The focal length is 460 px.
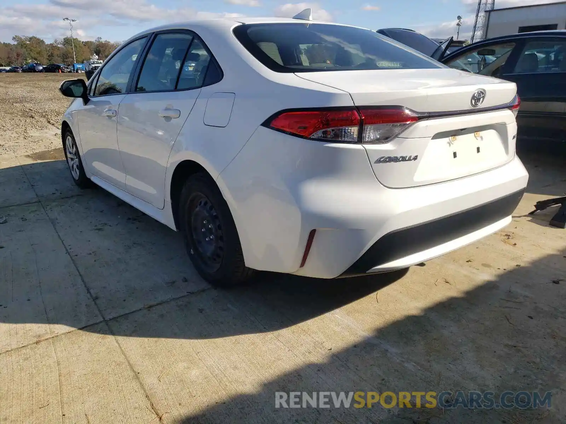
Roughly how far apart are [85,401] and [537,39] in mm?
6056

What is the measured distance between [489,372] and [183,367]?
148 cm

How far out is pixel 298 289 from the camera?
3.01 metres

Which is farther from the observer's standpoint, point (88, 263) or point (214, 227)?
point (88, 263)

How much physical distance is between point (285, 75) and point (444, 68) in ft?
3.83

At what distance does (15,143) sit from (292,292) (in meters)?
7.25

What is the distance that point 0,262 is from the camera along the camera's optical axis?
3445 millimetres

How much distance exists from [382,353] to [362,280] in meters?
0.80

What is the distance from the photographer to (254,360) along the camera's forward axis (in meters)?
2.33

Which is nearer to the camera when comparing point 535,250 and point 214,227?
point 214,227

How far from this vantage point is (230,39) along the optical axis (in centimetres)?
276

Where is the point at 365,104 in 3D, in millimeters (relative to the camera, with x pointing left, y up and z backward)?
(-374, 491, -2104)

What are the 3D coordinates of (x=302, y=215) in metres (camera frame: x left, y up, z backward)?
(-0.09, -0.02, -2.18)

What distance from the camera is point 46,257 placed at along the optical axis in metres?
3.51

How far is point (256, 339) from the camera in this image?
2502 millimetres

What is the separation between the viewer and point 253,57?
8.50 feet

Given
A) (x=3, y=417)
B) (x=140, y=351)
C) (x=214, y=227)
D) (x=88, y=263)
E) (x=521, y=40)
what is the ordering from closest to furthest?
1. (x=3, y=417)
2. (x=140, y=351)
3. (x=214, y=227)
4. (x=88, y=263)
5. (x=521, y=40)

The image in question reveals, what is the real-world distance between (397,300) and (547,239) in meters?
1.66

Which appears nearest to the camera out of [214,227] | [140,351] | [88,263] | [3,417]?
[3,417]

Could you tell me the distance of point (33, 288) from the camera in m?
3.06

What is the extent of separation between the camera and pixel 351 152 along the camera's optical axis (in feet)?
6.94

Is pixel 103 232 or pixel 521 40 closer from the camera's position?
pixel 103 232

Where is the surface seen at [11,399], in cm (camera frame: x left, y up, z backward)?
(123, -85, -210)
